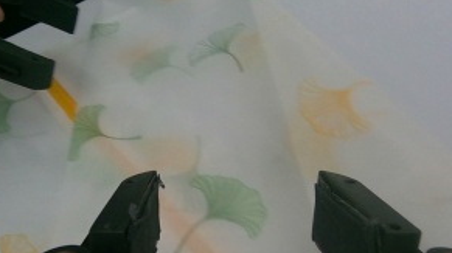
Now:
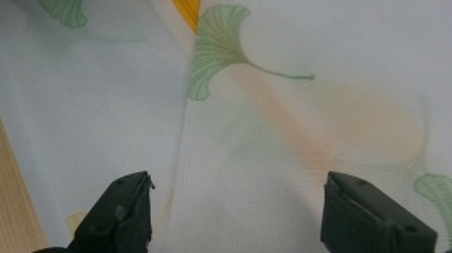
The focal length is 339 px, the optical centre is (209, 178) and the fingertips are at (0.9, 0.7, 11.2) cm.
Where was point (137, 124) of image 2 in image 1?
[39, 183]
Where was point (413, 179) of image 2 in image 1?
[190, 179]
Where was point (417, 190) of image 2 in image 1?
[192, 185]
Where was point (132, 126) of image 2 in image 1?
[36, 184]
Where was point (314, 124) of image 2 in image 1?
[140, 162]
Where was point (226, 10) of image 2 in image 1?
[91, 108]
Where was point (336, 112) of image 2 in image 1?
[152, 153]
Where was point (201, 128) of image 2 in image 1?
[75, 177]
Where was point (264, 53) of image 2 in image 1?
[114, 128]
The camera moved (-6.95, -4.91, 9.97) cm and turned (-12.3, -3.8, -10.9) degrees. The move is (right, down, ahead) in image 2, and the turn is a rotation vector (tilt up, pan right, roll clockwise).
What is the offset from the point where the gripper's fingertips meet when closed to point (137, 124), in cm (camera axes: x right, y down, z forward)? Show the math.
Match in image 1: (39, 183)
Lens distortion: small
With the camera's turn undone = (39, 183) rotated by (12.3, 3.8, 10.9) degrees = (71, 80)
Disparity in x = 71 - 137 = -66 px
Pixels from centre = 71 - 209 = -138 px
Depth = (focal length * move right - pixels from centre * move ahead) / disparity = (339 * (-6.95) - (-138) * 9.97) / (-66) = (-2356.05 - (-1375.86)) / (-66) = -980.19 / (-66) = 14.9 cm
Right of the camera = (x - centre x) * depth / focal length = (137 - 209) * 14.9 / 339 = -3.2 cm
Down from the camera = (y - centre y) * depth / focal length = (124 - 178) * 14.9 / 339 = -2.4 cm
Offset = (right, down, depth) - fingertips = (-3.2, -2.4, 14.9) - (0.9, 0.7, 11.2) = (-4.1, -3.1, 3.7) cm
Between the fingers? no
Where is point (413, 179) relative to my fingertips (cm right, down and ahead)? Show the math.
Match in image 1: (190, 179)
Lens distortion: small
With the camera's turn undone = (190, 179) rotated by (12.3, 3.8, 10.9) degrees = (219, 104)
Disparity in x = 219 - 413 = -194 px
Pixels from centre = 219 - 209 = 10 px
Depth = (focal length * move right - pixels from centre * move ahead) / disparity = (339 * (-6.95) - 10 * 9.97) / (-194) = (-2356.05 - 99.7) / (-194) = -2455.75 / (-194) = 12.7 cm
Right of the camera = (x - centre x) * depth / focal length = (413 - 209) * 12.7 / 339 = 7.6 cm
Down from the camera = (y - centre y) * depth / focal length = (179 - 178) * 12.7 / 339 = 0.0 cm
Offset = (right, down, depth) - fingertips = (7.6, 0.0, 12.7) - (0.9, 0.7, 11.2) = (6.7, -0.7, 1.5) cm
Between the fingers? no
